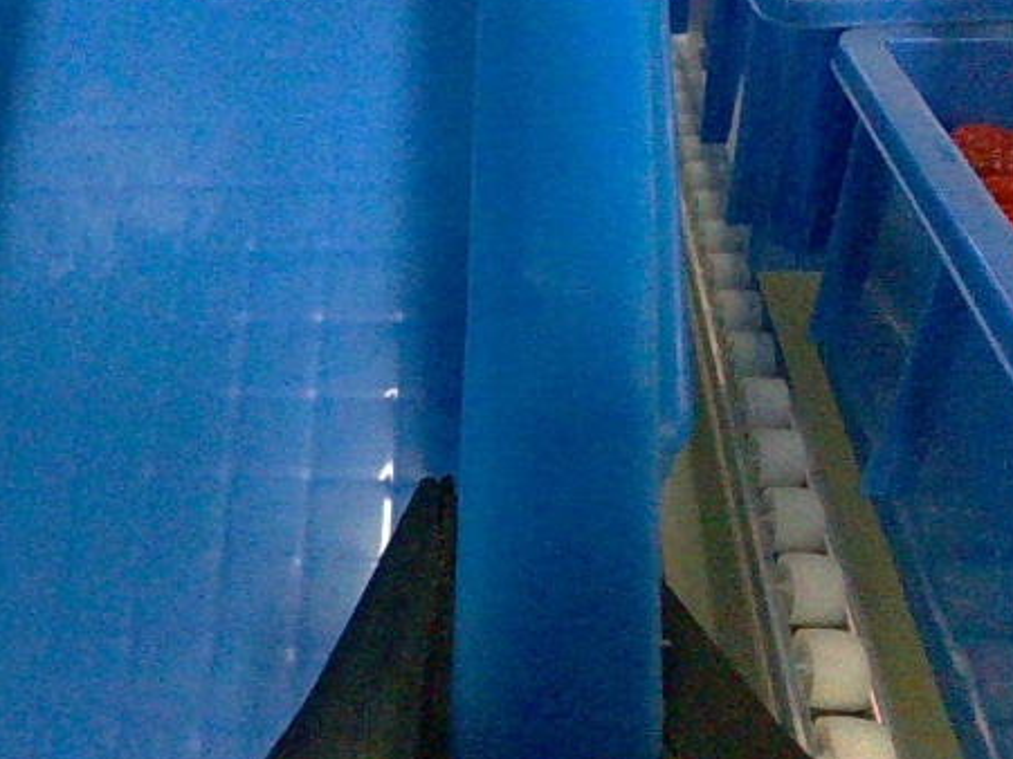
The white roll at (x=829, y=659) measures 2.8 centimetres across.
Of the pair the white roll at (x=829, y=659) and the blue crate at (x=969, y=378), the one farther out is the white roll.
